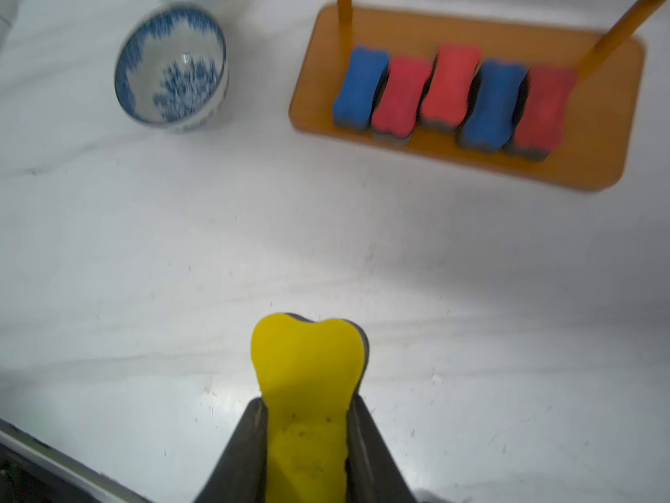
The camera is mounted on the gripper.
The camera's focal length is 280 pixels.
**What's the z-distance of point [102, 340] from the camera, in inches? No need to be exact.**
11 in.

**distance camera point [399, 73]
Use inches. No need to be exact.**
11 in.

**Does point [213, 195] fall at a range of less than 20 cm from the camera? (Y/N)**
N.

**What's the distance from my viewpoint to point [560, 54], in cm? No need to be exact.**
30 cm.

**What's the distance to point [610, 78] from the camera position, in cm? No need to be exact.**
29 cm.

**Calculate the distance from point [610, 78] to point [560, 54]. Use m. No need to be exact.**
0.05 m.

